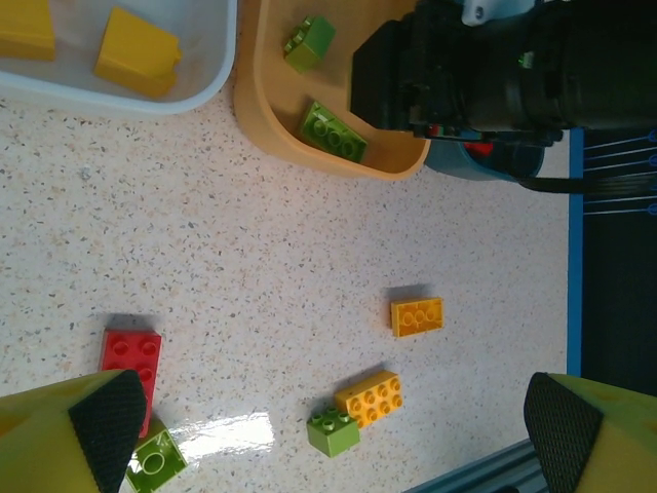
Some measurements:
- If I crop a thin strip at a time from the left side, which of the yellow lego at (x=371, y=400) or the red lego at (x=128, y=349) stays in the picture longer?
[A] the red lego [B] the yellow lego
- [B]
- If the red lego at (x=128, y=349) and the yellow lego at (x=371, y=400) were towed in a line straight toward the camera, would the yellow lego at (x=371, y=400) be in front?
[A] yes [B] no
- [B]
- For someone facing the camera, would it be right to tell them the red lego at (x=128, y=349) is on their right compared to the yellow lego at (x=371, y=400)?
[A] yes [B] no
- [A]
